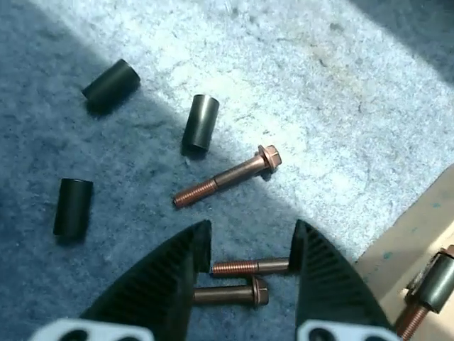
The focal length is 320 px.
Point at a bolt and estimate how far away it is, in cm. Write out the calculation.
Pixel: (267, 159)
Edge pixels: (177, 193), (278, 154)
Size in the image = sqrt((278 - 177)^2 + (193 - 154)^2) = 108 px
Physical size: about 7.0 cm
Distance = focal length * physical size / size in the image = 320 * 7.0 / 108 = 20.7 cm
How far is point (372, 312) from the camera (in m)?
0.08
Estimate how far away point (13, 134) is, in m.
0.21
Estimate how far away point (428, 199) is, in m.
0.22
